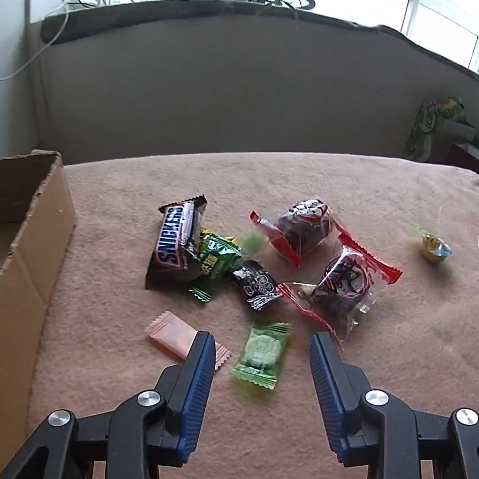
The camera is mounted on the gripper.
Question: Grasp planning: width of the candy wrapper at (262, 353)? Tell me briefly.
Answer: Around 2.2 cm across.

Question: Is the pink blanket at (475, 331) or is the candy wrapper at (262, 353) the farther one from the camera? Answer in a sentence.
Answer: The pink blanket sits farther back.

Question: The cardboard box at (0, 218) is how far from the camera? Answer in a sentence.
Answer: It's roughly 20.5 cm from the lens.

